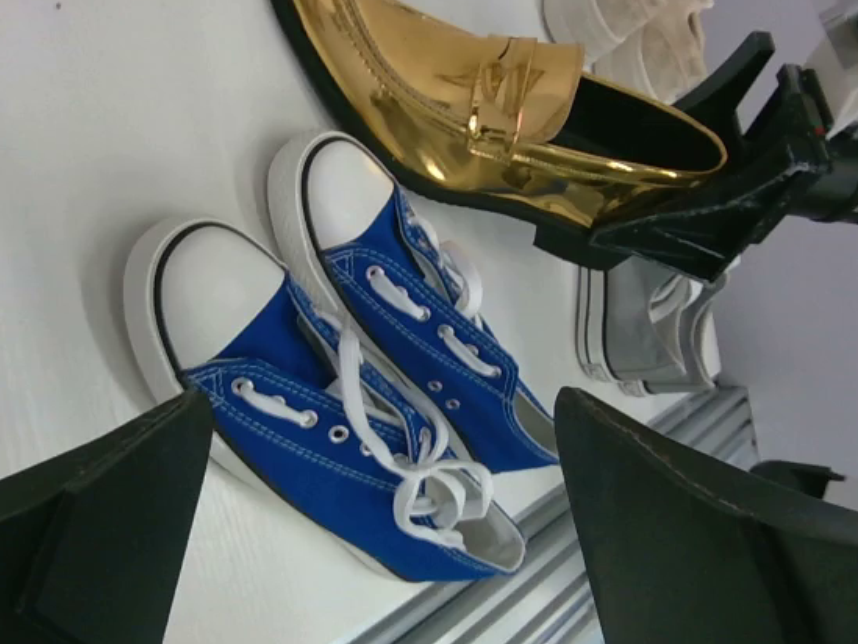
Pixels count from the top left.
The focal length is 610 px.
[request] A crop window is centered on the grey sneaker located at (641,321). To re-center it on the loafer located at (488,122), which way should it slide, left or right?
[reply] left
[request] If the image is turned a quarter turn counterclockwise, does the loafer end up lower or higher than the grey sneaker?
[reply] lower
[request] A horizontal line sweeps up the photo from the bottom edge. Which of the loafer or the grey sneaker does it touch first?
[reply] the grey sneaker
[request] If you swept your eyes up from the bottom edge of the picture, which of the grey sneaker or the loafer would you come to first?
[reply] the grey sneaker
